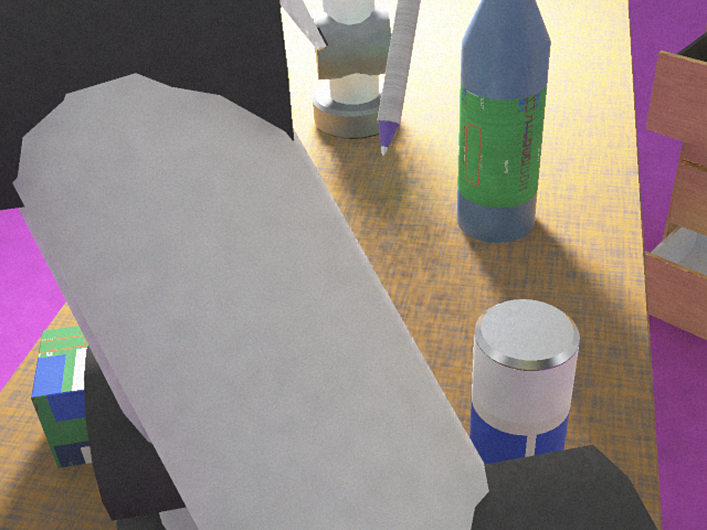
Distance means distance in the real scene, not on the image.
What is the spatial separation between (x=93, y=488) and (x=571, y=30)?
0.903 meters

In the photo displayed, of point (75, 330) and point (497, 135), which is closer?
point (75, 330)

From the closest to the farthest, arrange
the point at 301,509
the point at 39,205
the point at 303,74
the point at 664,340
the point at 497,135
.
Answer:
the point at 301,509 → the point at 39,205 → the point at 497,135 → the point at 303,74 → the point at 664,340

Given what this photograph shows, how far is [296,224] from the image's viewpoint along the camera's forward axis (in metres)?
0.235

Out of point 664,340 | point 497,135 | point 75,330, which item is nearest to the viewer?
point 75,330

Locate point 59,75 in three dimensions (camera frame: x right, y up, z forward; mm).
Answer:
(-75, 49, 226)

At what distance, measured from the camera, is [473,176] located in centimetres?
80.4

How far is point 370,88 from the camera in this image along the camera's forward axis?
3.265 feet

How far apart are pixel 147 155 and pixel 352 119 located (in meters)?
0.775

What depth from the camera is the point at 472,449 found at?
254 millimetres

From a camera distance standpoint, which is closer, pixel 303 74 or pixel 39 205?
pixel 39 205

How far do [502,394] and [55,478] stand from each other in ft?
1.077

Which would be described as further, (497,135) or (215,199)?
(497,135)

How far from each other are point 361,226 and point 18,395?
35.1cm

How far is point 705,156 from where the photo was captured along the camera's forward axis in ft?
6.142

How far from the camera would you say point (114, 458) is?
0.464 meters

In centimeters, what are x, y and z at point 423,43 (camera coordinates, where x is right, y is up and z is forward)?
(9.6, 30.3, 120.5)

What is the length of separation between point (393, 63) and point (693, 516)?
4.172 ft

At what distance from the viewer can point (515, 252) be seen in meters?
0.823

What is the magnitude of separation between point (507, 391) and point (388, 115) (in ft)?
0.714

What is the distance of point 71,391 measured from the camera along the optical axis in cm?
60.3

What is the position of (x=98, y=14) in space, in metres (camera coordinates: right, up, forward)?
(-0.064, 0.063, 0.221)

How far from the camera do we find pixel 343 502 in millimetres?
219
